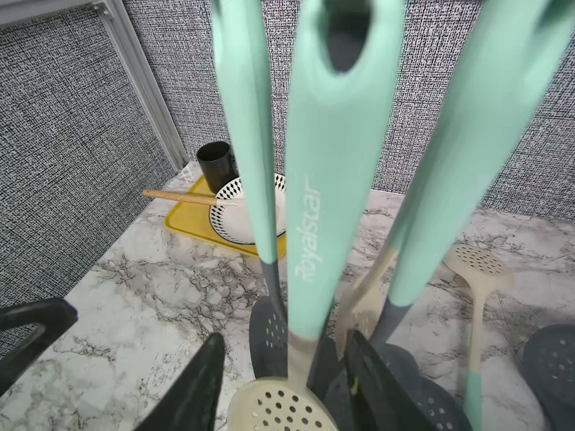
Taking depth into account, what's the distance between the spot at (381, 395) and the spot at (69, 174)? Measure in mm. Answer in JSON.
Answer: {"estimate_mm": 674}
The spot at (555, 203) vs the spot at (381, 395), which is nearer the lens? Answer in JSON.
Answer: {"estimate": "spot at (381, 395)"}
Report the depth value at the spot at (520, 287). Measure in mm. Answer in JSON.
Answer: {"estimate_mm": 422}
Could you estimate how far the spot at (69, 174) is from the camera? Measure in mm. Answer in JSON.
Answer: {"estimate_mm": 508}
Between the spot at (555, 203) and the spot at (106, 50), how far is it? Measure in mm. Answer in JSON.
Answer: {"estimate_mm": 988}
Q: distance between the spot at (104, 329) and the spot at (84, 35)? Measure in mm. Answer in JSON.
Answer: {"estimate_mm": 548}
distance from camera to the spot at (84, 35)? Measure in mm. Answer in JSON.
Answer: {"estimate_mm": 483}
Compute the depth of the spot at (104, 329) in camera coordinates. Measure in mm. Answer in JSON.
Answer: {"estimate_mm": 433}
